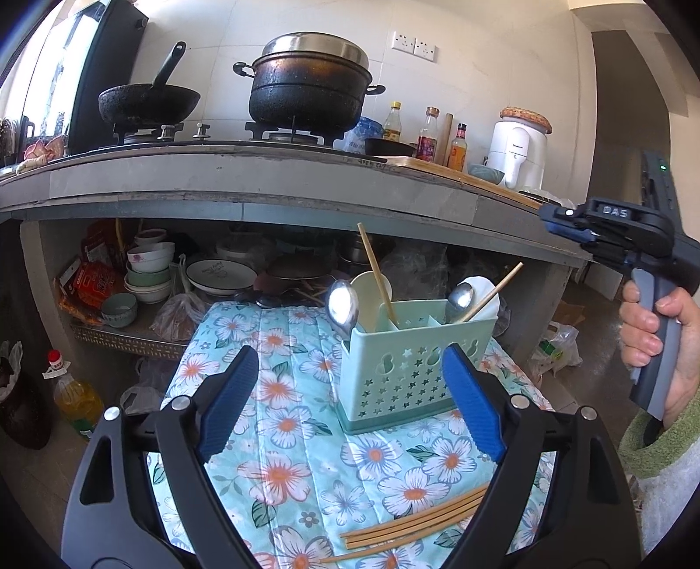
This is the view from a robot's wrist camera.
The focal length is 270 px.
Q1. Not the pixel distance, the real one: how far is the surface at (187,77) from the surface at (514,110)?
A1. About 119.4 cm apart.

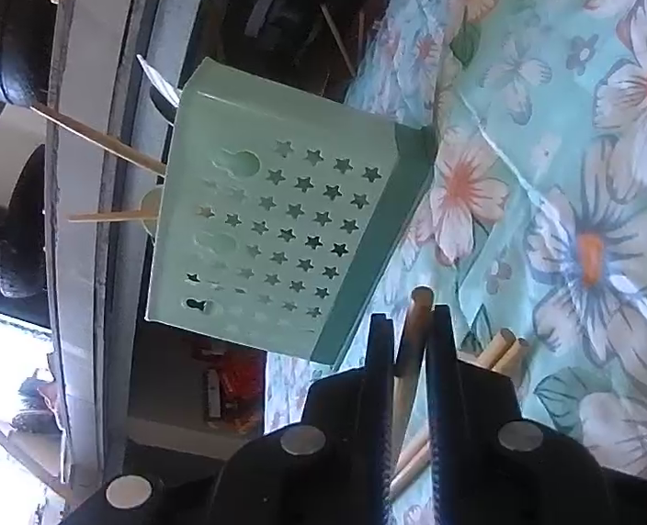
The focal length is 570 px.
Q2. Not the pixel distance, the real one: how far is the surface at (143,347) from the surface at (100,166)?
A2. About 71.1 cm apart.

